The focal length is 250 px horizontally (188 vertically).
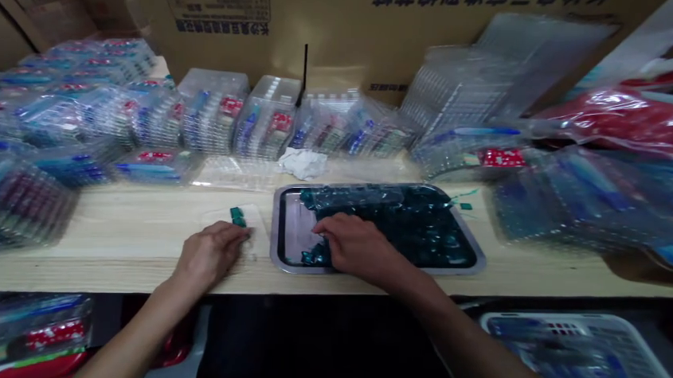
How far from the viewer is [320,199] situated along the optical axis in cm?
43.5

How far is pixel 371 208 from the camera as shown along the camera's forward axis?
1.496 feet

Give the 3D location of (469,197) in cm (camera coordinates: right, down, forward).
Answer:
(23.8, 1.9, 53.7)

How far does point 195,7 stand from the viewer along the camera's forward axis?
1.563ft

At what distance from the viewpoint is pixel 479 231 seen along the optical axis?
1.579 ft

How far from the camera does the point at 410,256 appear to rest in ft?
1.369

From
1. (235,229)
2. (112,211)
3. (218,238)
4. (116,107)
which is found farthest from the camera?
(116,107)

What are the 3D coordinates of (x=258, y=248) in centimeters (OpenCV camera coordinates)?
(-12.7, 12.6, 40.1)

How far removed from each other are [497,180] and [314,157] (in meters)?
0.351

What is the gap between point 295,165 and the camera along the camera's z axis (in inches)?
18.87

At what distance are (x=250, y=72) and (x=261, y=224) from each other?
1.740ft

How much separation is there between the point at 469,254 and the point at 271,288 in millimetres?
300

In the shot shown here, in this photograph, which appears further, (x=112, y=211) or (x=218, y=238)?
(x=112, y=211)

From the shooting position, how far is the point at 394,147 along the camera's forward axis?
557mm

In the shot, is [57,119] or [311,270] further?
[57,119]

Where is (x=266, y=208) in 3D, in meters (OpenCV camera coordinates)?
(-0.129, 0.048, 0.452)

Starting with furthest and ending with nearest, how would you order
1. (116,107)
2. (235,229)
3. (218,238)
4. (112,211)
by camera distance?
1. (116,107)
2. (112,211)
3. (235,229)
4. (218,238)

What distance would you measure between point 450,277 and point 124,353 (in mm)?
409

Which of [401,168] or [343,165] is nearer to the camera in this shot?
[343,165]

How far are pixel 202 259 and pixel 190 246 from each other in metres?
0.031

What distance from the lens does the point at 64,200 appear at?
378 millimetres

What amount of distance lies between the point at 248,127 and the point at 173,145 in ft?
0.692

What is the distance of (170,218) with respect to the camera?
413mm
